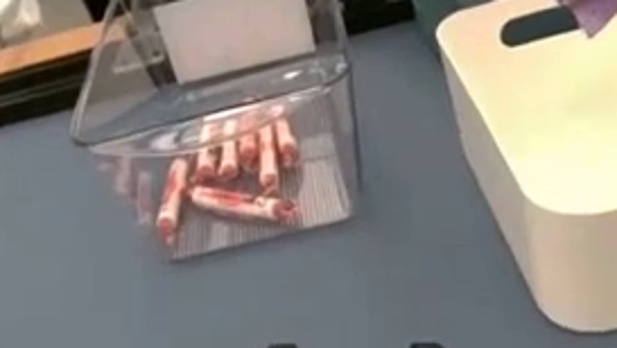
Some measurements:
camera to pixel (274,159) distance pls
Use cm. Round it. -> Approx. 40 cm
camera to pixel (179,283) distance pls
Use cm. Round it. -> Approx. 43 cm
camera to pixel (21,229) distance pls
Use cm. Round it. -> Approx. 52 cm
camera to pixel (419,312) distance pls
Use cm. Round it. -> Approx. 37 cm
